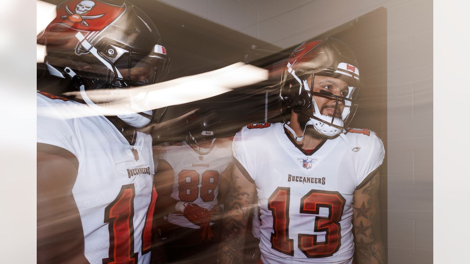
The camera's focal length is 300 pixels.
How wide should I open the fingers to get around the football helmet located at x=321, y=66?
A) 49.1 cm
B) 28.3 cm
B
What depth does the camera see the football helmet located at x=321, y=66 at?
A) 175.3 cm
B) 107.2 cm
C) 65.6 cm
B
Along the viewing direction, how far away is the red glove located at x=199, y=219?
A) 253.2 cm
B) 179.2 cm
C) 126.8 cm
C
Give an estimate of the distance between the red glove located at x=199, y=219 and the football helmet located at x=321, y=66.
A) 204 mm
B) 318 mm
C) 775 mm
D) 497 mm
C
